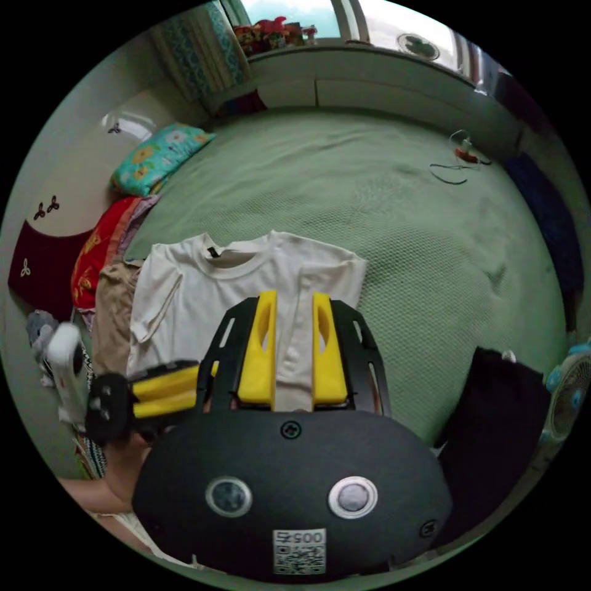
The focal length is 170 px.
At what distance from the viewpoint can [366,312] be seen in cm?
26.1

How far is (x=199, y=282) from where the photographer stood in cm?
32.8

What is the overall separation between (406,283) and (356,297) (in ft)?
0.312

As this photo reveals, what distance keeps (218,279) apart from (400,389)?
374mm

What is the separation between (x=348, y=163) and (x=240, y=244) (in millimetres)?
404

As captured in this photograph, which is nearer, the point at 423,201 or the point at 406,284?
the point at 406,284

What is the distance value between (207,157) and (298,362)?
3.065 ft

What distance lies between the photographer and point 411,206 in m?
0.315

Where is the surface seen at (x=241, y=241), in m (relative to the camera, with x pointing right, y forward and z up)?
(-0.122, 0.346, 0.128)

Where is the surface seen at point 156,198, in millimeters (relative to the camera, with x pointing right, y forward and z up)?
(-626, 528, 451)

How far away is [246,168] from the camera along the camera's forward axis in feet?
1.493

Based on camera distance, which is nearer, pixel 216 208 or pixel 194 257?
pixel 194 257

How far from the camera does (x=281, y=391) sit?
243mm

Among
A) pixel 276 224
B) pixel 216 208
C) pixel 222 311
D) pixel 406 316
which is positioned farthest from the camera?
pixel 216 208

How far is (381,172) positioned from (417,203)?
14.5 cm

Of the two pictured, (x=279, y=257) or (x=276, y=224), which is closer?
(x=279, y=257)

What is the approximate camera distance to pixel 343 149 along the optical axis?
0.437 meters

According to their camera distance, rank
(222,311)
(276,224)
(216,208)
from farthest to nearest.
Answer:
(216,208)
(276,224)
(222,311)

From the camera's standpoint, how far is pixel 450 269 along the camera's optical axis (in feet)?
0.819

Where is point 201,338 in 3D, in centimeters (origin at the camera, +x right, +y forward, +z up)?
(-18.4, 29.5, -7.3)

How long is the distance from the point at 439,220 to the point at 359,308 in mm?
303

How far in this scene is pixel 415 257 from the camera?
270 mm

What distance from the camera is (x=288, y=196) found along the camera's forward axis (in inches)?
14.66
